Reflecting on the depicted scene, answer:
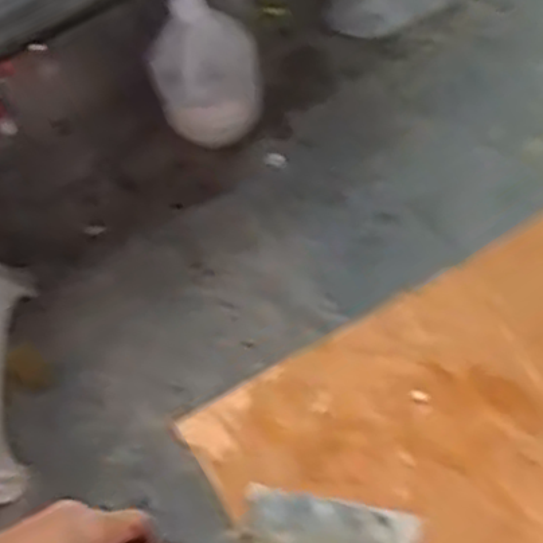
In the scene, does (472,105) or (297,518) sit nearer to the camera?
(297,518)

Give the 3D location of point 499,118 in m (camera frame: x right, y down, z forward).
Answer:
(0.380, -0.254, 1.483)

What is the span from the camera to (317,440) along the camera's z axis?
612 millimetres

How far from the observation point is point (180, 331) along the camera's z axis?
1.446 metres

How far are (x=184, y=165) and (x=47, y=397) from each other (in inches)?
16.63

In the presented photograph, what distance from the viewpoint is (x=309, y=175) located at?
1.503 metres

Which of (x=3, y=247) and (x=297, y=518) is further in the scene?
(x=3, y=247)

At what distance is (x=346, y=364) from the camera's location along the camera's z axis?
623 mm

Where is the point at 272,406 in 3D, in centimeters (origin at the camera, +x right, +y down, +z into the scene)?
(0.1, 9.2, 61.9)

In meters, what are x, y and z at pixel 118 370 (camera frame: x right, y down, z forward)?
(-0.234, 0.153, 1.417)

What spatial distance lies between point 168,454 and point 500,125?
754 millimetres

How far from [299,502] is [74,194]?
3.288 feet

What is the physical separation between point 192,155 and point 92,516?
0.994 m

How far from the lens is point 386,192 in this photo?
58.87 inches

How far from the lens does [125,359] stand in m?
1.424

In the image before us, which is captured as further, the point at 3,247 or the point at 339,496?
the point at 3,247

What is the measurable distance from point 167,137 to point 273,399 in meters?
0.933

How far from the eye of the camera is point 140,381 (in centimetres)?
141.8

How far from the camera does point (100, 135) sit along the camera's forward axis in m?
1.493

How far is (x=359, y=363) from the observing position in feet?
2.045

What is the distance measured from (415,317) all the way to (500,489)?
0.424ft
